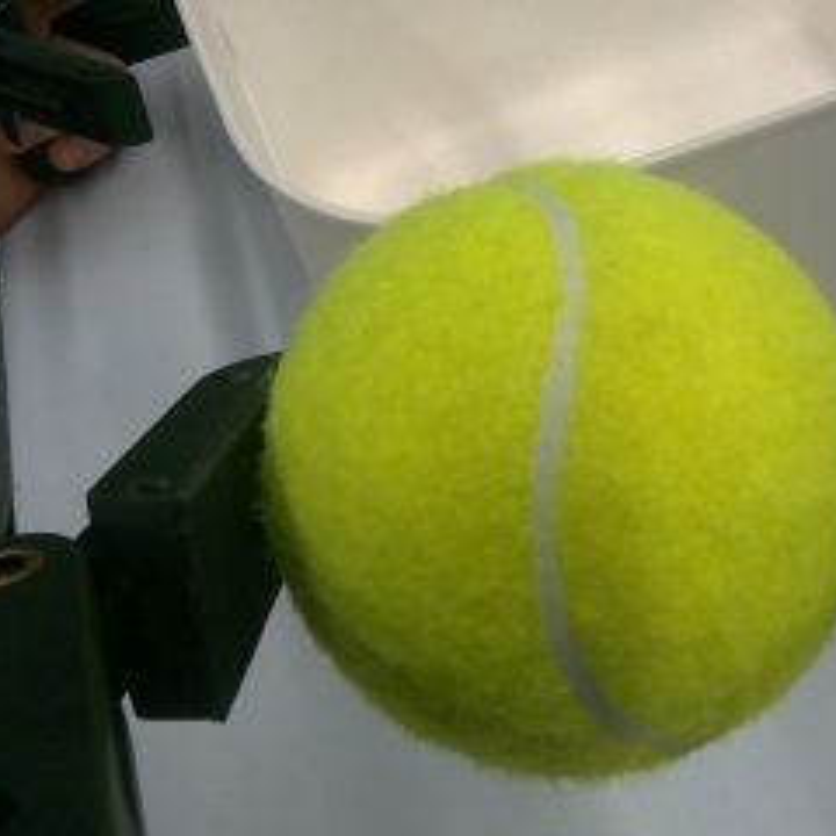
What does the yellow tennis ball at (573, 465) measure across?
Options: 6 cm | 10 cm

6 cm

How far is the yellow tennis ball at (573, 465) from me, looking through this camera?
Options: 1 cm | 4 cm | 2 cm | 7 cm

7 cm

